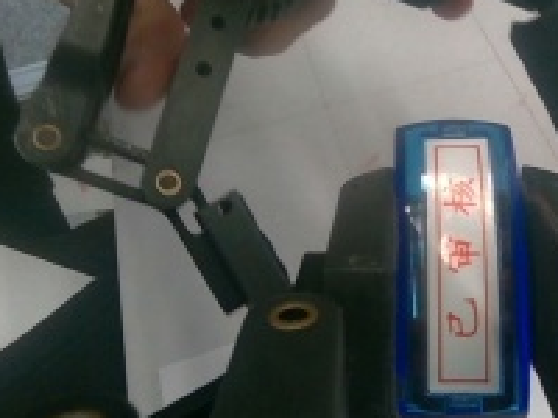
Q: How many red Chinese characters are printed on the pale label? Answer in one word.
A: Three
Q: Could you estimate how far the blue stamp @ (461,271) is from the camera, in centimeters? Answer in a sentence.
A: I'd estimate 8.4 centimeters.
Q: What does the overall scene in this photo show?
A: Dark mechanical linkages with brass-coloured pivots reach across the view, with part of a hand visible at the top. On the right, a blue stamp with red Chinese writing on a pale label sits between dark gripper parts. Pale, paper-like surfaces and dark areas fill the background.
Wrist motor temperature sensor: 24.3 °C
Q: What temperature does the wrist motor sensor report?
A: The wrist motor sensor reports 24.3 °C.
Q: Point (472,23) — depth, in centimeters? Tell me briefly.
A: 31.0 centimeters.
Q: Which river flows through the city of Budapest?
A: The Danube flows through Budapest.
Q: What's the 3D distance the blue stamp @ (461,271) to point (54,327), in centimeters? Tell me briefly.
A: Roughly 25.5 centimeters.
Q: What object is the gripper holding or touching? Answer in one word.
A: Stamp
